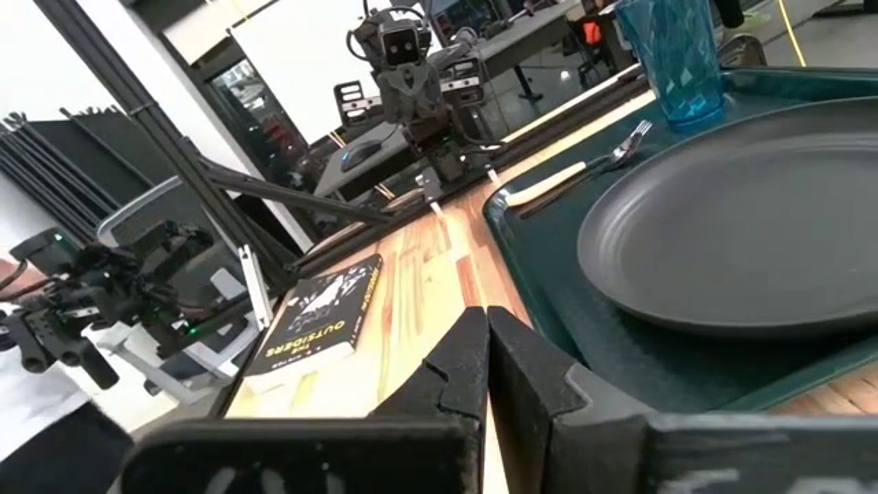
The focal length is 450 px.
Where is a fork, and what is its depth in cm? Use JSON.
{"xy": [613, 159], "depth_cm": 54.6}
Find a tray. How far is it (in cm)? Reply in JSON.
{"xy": [687, 372], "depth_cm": 26.3}
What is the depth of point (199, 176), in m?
0.685
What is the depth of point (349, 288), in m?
0.609
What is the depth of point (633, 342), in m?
0.303
